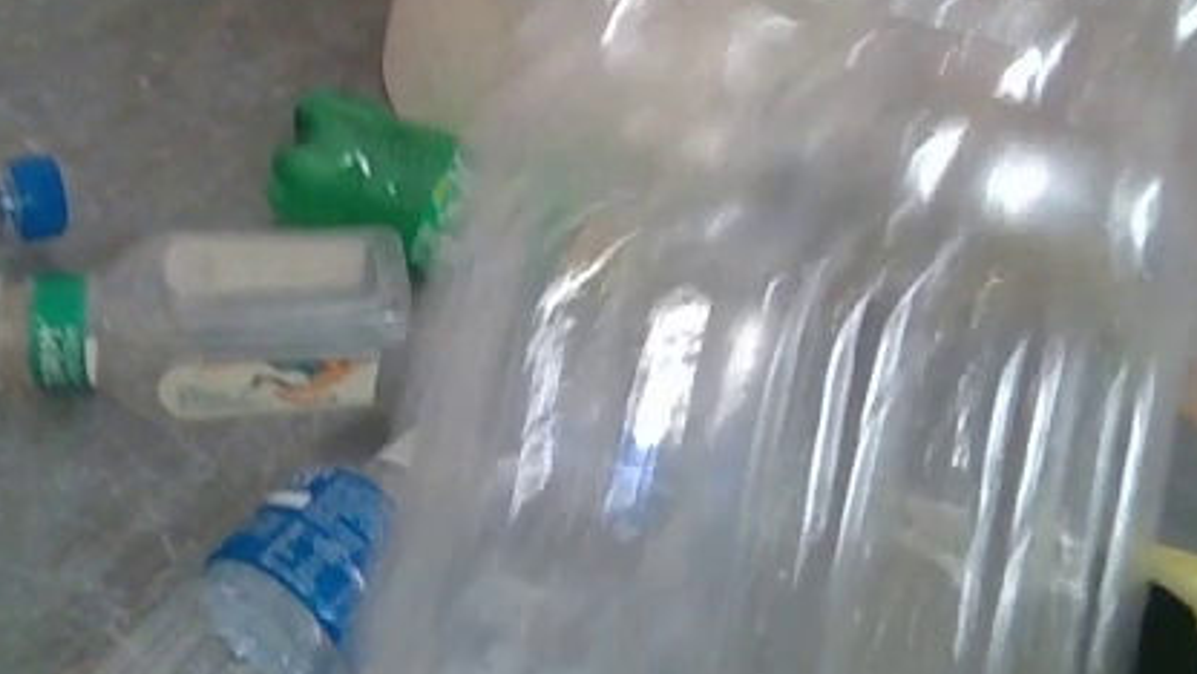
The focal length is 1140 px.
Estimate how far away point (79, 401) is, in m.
0.416
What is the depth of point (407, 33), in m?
0.552
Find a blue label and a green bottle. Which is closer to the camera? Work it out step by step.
Blue label: at (309, 537), depth: about 33.7 cm
Green bottle: at (355, 168), depth: about 47.2 cm
Depths: 33.7 < 47.2
Closer: blue label
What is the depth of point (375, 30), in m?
0.625
